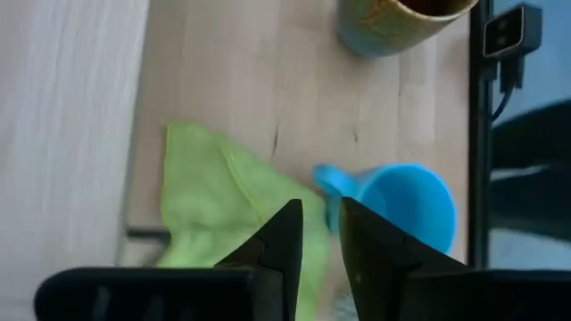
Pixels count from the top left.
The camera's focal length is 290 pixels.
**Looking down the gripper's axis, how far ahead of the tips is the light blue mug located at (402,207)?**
The fingertips would draw even with the light blue mug located at (402,207) after a forward move of 14.5 cm.

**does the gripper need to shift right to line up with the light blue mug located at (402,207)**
yes

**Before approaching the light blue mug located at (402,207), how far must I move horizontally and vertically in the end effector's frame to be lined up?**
The alignment correction needed for the light blue mug located at (402,207) in the end effector's frame is 9.7 cm right and 7.6 cm down.

